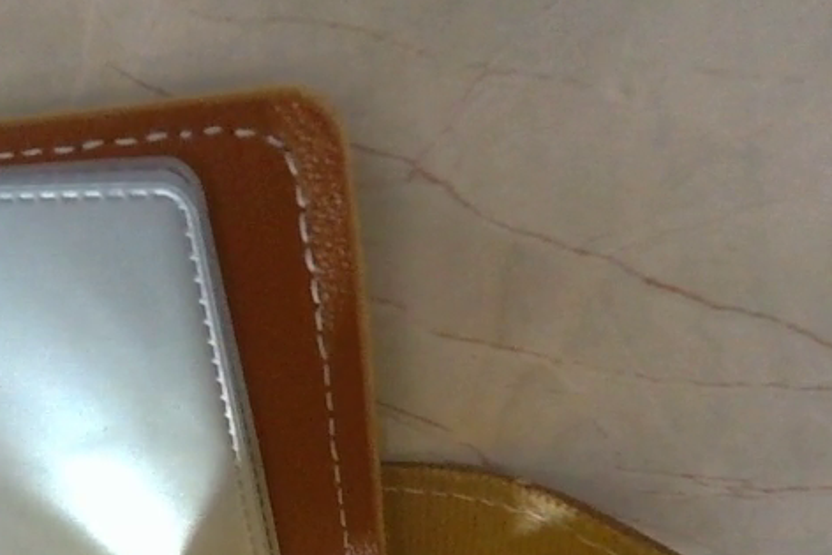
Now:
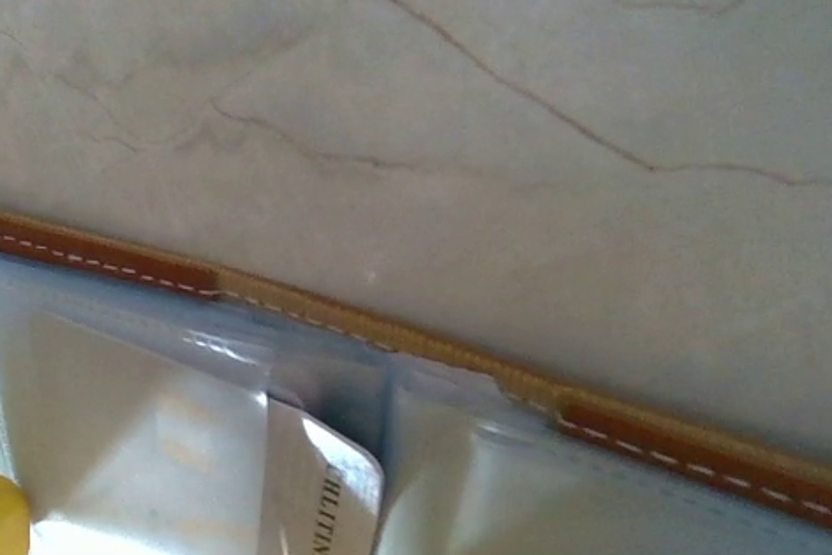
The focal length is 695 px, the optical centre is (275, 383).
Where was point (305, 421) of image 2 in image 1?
out of view
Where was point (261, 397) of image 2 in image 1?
out of view
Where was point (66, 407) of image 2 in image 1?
out of view
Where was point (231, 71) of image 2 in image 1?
out of view
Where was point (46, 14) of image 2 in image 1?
out of view
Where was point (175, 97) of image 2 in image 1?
out of view
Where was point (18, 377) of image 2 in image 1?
out of view
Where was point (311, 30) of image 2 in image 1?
out of view
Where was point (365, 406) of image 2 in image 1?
out of view
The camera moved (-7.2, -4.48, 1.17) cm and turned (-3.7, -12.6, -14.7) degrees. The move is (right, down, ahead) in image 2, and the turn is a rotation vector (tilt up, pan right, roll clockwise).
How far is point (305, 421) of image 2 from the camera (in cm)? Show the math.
Match in image 1: out of view, so can't triangulate
Depth ≈ 8.1 cm
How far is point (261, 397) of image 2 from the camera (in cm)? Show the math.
Match in image 1: out of view, so can't triangulate
Depth ≈ 8.3 cm
